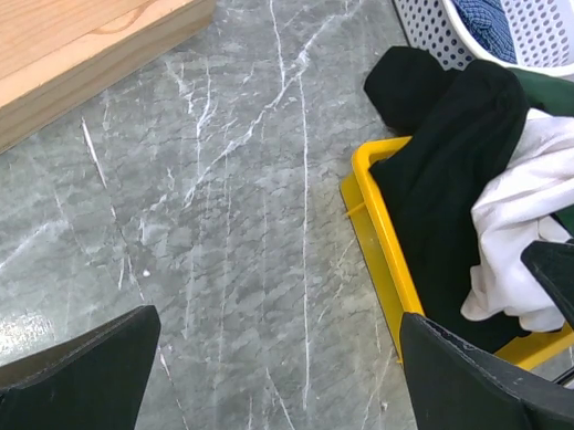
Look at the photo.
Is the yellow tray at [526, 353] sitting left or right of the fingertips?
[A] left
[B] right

B

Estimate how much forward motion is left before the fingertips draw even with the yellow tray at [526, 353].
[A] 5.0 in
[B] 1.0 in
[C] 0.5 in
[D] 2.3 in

A

